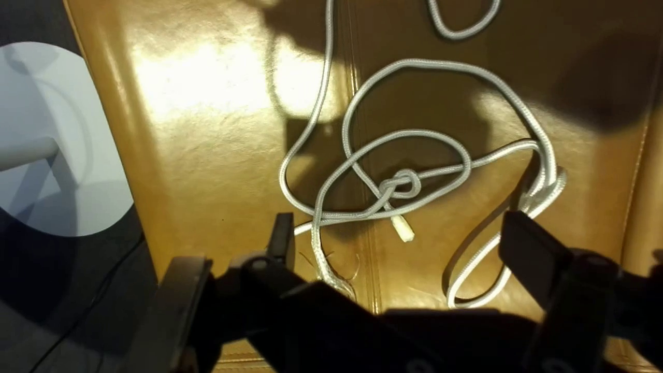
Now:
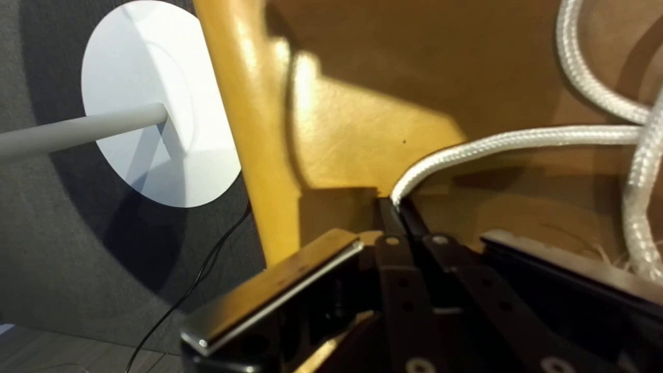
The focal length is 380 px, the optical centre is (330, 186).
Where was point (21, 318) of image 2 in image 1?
out of view
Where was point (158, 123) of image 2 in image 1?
[48, 157]
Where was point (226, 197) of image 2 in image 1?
[120, 225]
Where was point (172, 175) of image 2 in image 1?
[62, 206]
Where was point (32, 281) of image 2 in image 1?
out of view
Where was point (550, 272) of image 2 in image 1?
on the gripper
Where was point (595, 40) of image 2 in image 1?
[290, 186]
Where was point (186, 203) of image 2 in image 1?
[77, 232]
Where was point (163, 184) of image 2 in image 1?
[52, 215]
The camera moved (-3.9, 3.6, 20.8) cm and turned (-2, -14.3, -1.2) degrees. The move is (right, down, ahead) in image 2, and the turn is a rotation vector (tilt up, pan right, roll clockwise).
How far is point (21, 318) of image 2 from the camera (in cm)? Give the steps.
Match in image 1: out of view, so can't triangulate
Depth ≈ 173.5 cm
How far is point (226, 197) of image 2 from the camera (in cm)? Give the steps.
Match in image 1: (120, 225)
Lens distortion: small
Without the rotation = (120, 225) rotated by (2, 14.3, 1.2) degrees = (231, 205)
Disparity in y = 205 − 197 = 8 px, too small to triangulate
Depth ≈ 112.4 cm
